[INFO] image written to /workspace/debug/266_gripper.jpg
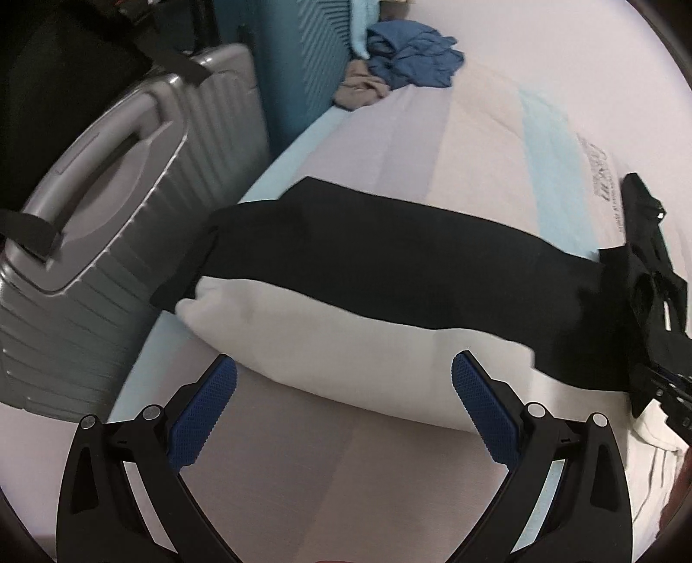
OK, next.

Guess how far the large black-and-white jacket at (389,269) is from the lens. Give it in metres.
0.195 metres
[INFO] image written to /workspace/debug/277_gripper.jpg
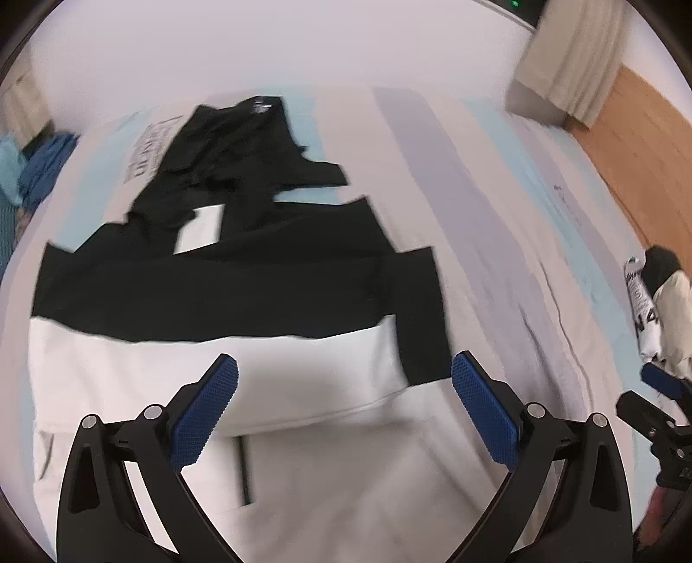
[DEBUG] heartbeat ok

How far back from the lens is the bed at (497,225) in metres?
0.404 metres
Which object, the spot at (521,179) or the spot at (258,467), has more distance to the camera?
the spot at (521,179)
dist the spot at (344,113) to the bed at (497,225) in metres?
0.394 metres
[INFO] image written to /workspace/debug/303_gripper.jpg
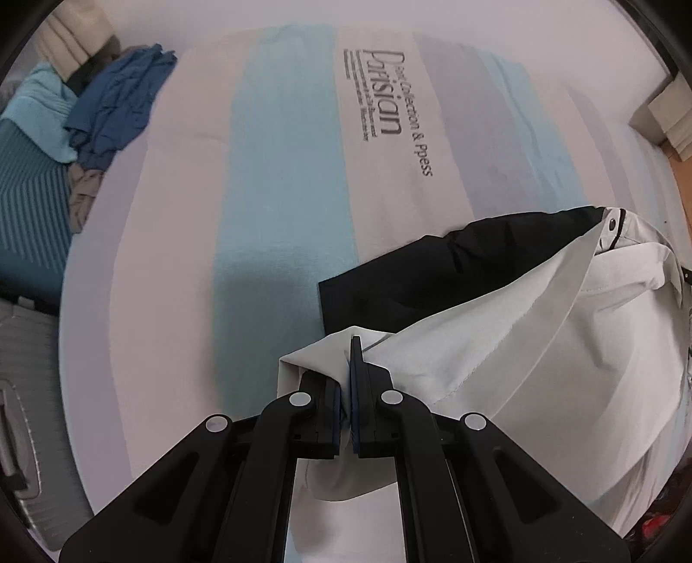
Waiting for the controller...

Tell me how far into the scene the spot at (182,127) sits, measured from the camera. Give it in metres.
0.275 metres
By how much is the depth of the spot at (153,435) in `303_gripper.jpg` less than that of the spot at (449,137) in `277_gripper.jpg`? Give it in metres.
0.330 metres
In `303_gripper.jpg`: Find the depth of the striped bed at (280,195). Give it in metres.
0.266 metres
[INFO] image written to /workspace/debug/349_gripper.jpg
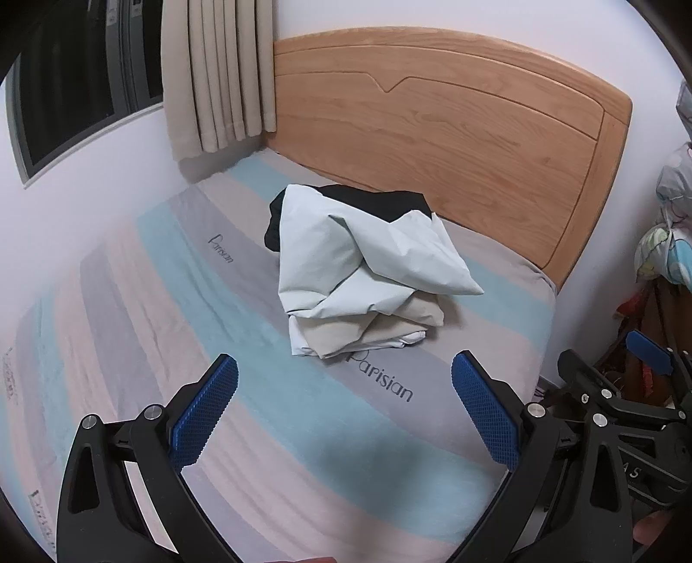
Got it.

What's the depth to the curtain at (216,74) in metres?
0.634 metres
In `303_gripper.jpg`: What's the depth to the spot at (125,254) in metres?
0.239 metres
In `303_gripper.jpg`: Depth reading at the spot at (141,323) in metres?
0.220 metres
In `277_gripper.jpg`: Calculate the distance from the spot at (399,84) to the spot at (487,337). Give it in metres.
0.715 metres
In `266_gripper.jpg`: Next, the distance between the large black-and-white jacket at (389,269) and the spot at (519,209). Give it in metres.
0.196 metres
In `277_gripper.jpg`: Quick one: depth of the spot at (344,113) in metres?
0.501 metres
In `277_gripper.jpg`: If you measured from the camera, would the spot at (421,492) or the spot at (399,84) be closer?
the spot at (421,492)
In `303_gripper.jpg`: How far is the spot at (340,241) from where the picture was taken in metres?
0.256 metres
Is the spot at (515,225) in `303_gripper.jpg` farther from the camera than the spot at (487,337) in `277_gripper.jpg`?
no
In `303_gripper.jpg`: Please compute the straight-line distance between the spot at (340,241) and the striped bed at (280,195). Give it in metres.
0.083 metres
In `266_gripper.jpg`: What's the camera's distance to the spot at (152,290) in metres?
0.215 metres
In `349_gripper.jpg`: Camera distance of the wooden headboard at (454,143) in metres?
0.574 metres
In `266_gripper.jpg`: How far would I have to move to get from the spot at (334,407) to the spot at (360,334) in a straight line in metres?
0.049 metres
